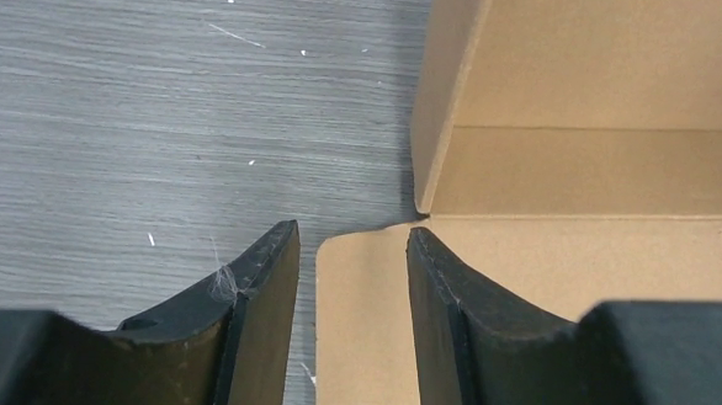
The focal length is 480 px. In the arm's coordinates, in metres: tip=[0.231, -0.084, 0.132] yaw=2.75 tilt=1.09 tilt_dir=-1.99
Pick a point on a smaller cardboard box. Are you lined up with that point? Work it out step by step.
Smaller cardboard box: at (580, 117)
Spot straight below the gripper: (339, 250)
Error right in the picture ≈ 0.134 m
Error up in the picture ≈ 0.074 m
Picture right, in the arm's axes = (cos(yaw), sin(yaw)) = (cos(2.75), sin(2.75)) = (-0.924, 0.382)
Picture up, in the arm's axes = (-sin(yaw), cos(yaw)) = (-0.382, -0.924)
Move = error right × picture right + error up × picture up = 0.134 × (-0.924, 0.382) + 0.074 × (-0.382, -0.924) = (-0.152, -0.017) m
Goal = tip + move = (0.231, -0.084) + (-0.152, -0.017) = (0.079, -0.101) m
Distance to move = √((-0.152)² + (-0.017)²) = 0.153 m
Lined up (within 0.02 m)? 0.153 ≥ 0.02, so no
